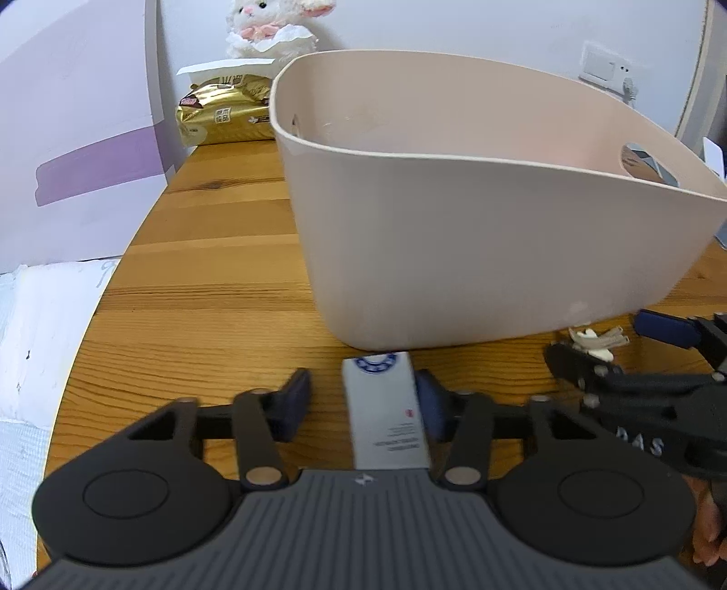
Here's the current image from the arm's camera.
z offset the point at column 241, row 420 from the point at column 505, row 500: 3.2 cm
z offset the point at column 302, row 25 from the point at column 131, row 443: 31.0 cm
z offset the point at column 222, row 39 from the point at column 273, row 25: 7.8 cm
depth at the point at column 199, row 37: 40.8 cm
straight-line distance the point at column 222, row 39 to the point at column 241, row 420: 61.8 cm
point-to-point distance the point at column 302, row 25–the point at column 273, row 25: 5.2 cm
